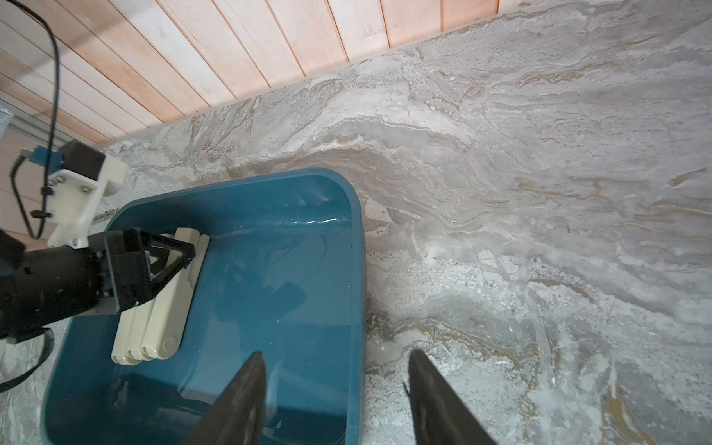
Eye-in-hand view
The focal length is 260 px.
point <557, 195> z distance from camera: 0.238 m
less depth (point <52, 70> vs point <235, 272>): point <235, 272>
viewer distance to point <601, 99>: 0.253 m
